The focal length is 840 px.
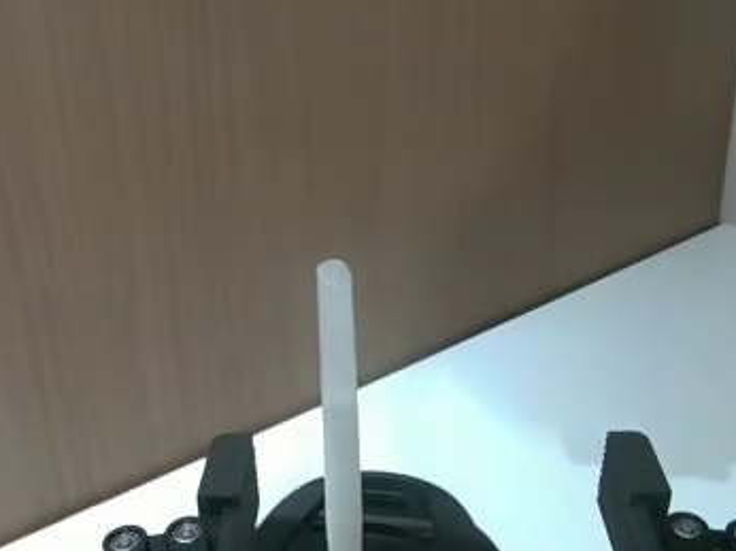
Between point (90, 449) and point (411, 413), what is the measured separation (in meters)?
0.190

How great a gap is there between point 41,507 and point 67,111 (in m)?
0.200

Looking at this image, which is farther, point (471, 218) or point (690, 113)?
point (690, 113)

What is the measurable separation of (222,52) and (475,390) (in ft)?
0.871

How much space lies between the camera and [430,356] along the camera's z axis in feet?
1.922

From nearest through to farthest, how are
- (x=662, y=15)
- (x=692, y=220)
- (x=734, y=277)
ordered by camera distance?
(x=662, y=15)
(x=734, y=277)
(x=692, y=220)

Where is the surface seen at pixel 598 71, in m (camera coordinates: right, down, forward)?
(0.177, -0.156, 0.636)

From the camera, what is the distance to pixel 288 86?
0.454 metres

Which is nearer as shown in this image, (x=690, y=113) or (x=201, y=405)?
(x=201, y=405)

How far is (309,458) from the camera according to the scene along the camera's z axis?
479 millimetres

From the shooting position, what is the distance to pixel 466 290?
0.605 m

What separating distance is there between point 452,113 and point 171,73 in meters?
0.201

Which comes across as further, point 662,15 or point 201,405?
point 662,15

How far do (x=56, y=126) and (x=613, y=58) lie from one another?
0.435 m

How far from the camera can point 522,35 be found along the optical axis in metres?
0.567

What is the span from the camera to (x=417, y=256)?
56.2 cm

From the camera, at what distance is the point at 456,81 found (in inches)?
21.16

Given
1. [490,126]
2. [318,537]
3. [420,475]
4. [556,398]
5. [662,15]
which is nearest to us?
[318,537]

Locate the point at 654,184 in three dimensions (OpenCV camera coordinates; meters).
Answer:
(0.256, -0.082, 0.740)

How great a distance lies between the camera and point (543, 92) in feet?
1.970

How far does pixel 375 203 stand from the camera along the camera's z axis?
521 millimetres

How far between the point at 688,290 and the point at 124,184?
0.485 metres

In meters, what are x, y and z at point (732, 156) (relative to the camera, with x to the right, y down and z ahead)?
(0.362, -0.118, 0.816)
